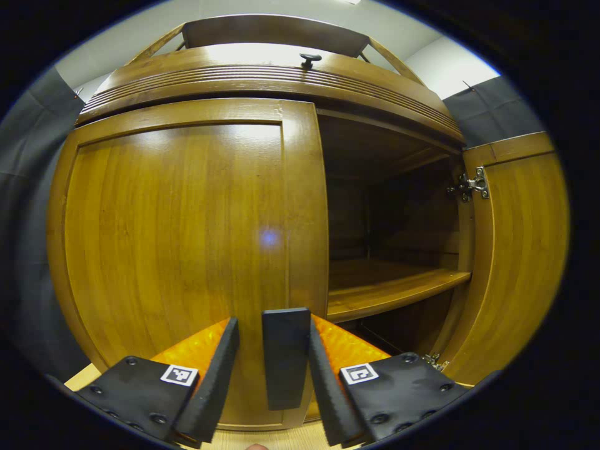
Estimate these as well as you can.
Q1. Between the point at [375, 221] and the point at [209, 227], which is further from where the shot was taken?
A) the point at [209, 227]
B) the point at [375, 221]
A1. B)

Q2. How far does the point at [240, 81] lie from the point of view of this shot?
A) 219 mm
B) 145 mm
A2. B)

Q3. The point at [206, 86]: more than 93 mm from the lens or not?
A) No
B) Yes
A3. B)

Q4. Find the distance between the point at [206, 86] and the point at [217, 125].
A) 266 mm
B) 544 mm
C) 130 mm
D) 63 mm
A4. D)

Q5. Compute the depth of the point at [201, 210] in camera coordinates.
A) 133 mm
B) 248 mm
A5. A)

